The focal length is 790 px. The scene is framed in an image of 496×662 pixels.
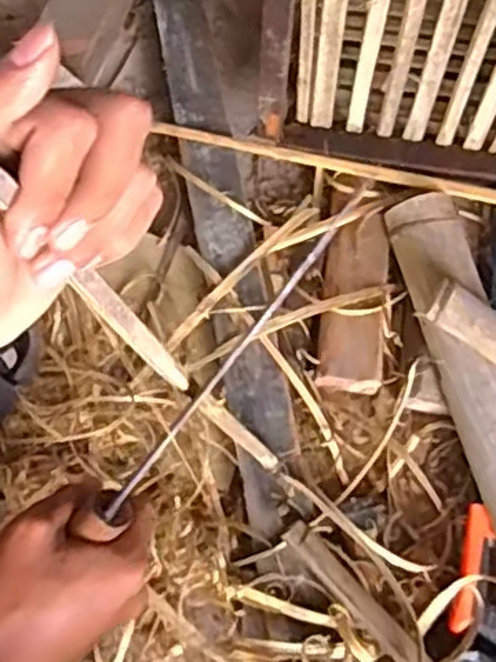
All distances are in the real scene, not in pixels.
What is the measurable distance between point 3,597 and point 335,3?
47.3cm

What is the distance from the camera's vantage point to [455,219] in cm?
71.8

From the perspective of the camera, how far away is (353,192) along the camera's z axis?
30.36 inches

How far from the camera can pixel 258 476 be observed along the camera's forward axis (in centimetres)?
68.3

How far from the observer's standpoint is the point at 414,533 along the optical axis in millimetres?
707

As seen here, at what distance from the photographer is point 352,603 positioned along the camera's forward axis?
2.096 ft

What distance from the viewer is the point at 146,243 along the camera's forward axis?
2.510 ft

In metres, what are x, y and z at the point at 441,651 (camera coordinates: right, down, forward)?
(0.153, 0.245, 0.661)

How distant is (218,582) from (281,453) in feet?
0.360

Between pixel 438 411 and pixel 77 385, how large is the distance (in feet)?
1.063

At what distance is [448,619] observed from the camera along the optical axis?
0.668 meters

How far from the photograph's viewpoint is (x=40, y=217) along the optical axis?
0.252 m

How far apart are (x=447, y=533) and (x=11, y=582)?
1.308ft

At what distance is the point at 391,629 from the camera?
2.079 ft

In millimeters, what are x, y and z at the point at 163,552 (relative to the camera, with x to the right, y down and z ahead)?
(-70, 180, 703)

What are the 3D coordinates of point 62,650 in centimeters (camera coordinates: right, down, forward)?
(-9.5, 16.1, 44.0)
